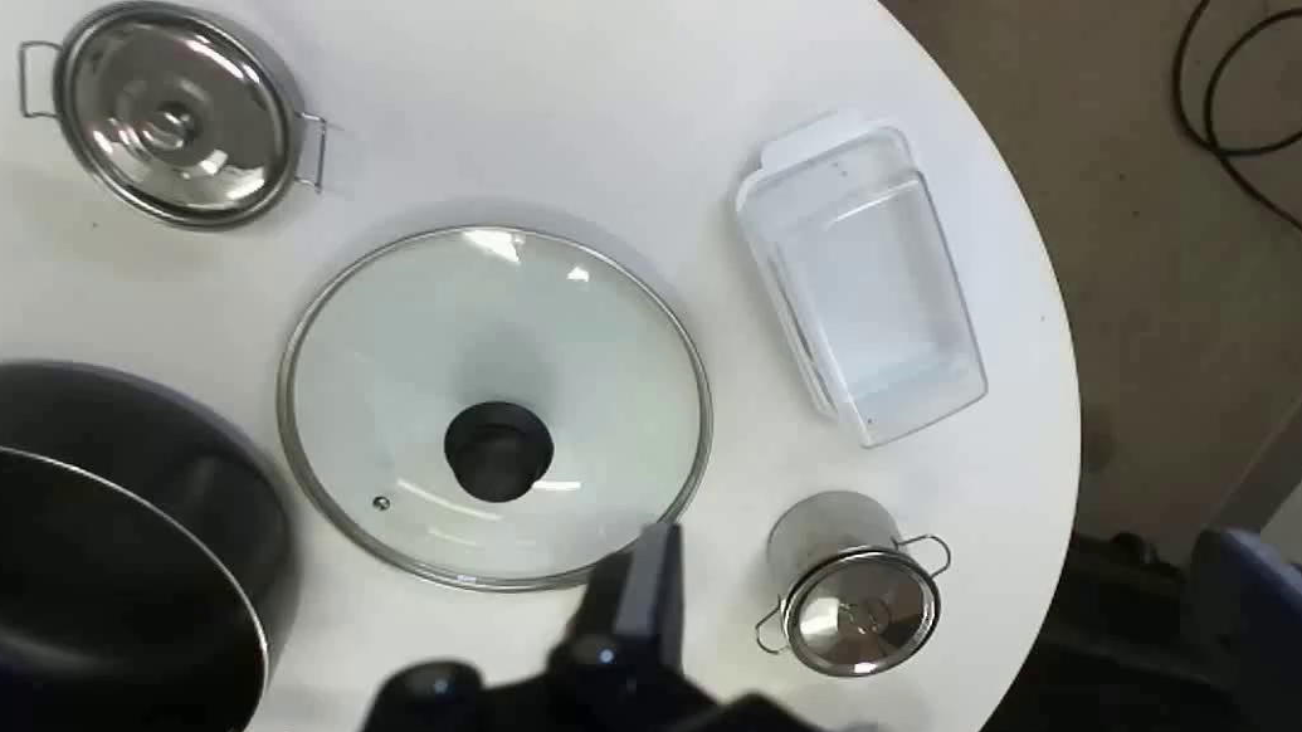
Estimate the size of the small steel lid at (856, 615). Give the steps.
Physical span: about 9.0 cm
Endpoints: (791, 644), (934, 581)
Span in pixels = sqrt((934 - 791)^2 + (644 - 581)^2) = 156 px
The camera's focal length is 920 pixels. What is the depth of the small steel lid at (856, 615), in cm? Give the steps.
Depth = focal length * physical span / span in pixels = 920 * 9.0 / 156 = 53.1 cm
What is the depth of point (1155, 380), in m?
1.563
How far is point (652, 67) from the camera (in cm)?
45.2
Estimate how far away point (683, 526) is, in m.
0.582
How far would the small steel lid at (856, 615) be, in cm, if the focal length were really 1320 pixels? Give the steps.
Depth = focal length * physical span / span in pixels = 1320 * 9.0 / 156 = 76.2 cm
